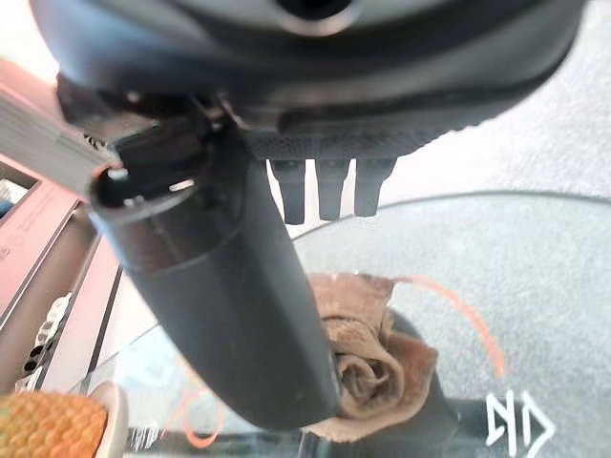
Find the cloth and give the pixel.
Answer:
(372, 363)

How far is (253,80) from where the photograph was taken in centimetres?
5.0

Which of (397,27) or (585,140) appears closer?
(397,27)

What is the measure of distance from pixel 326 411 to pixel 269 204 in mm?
66

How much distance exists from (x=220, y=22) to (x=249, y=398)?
81 millimetres

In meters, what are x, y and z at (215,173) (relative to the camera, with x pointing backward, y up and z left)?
(-0.056, 0.013, 0.017)

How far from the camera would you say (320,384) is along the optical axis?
81 millimetres

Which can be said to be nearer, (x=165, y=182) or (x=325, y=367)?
(x=165, y=182)

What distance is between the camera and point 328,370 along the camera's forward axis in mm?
85

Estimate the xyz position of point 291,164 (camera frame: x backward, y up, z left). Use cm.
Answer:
(-10.0, 2.6, 0.4)

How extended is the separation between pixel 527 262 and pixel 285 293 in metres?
0.540

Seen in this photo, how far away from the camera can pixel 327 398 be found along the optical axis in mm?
85

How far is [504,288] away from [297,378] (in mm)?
516

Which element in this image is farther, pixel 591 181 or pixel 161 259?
pixel 591 181

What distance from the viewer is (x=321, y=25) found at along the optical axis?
0.145 feet

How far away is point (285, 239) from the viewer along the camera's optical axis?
2.86 inches

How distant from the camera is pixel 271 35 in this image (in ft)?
0.147

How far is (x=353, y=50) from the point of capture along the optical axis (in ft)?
0.152
